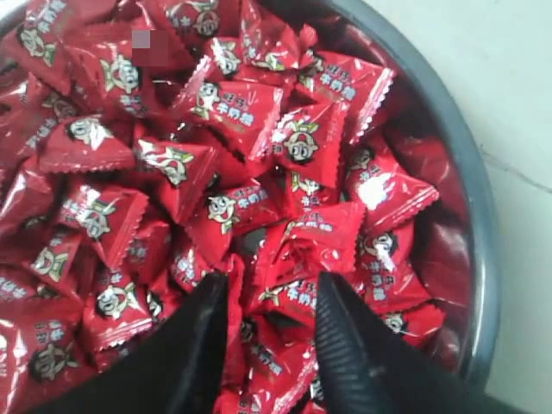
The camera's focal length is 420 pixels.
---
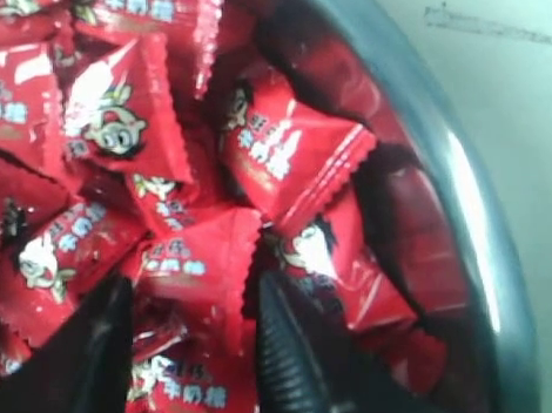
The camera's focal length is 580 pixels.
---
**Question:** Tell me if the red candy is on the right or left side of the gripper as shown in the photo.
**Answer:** left

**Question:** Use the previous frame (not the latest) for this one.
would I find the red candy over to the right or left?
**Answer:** right

